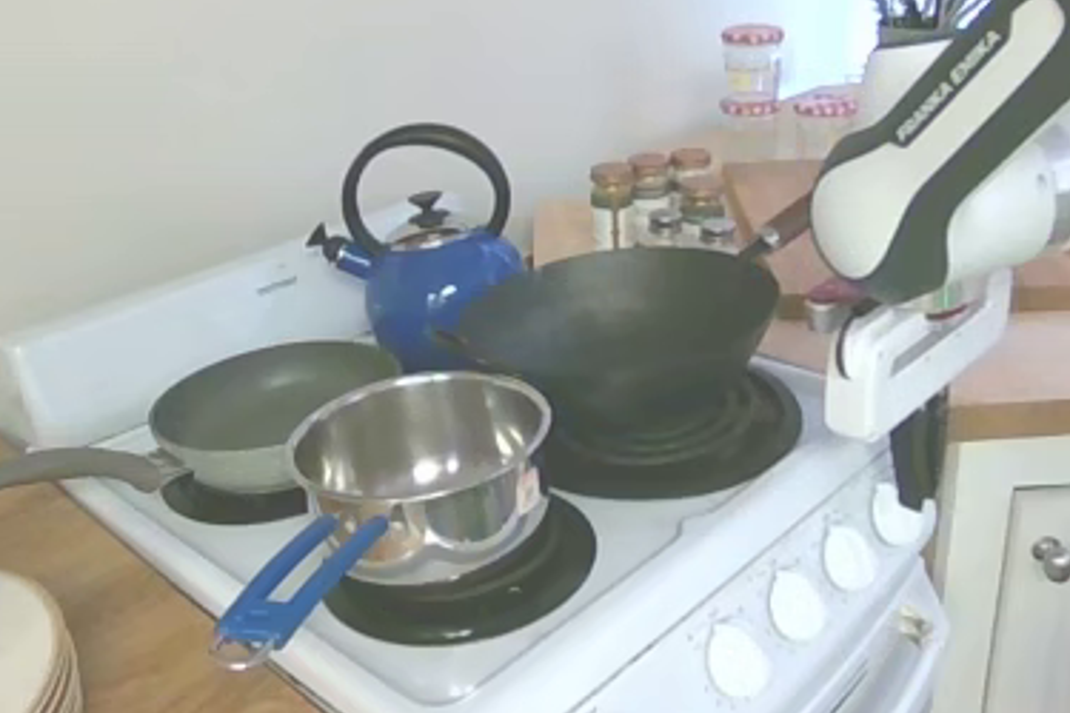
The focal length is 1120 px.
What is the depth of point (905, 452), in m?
0.821
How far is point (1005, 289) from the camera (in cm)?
82.7
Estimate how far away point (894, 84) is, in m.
0.700
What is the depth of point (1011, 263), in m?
0.639
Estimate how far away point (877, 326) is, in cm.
73.7
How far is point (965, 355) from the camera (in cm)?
81.1
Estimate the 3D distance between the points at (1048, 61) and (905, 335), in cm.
27.9
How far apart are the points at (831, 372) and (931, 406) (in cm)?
11.4
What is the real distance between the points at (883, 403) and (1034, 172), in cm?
19.3
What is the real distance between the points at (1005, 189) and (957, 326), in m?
0.211
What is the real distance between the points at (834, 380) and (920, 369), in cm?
7.1
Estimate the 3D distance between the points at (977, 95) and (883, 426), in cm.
28.1
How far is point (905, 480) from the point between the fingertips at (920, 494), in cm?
2.0
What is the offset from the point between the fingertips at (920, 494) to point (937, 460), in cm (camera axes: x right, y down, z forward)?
0.7, -2.8, -1.6
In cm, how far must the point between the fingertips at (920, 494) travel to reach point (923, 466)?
4.0
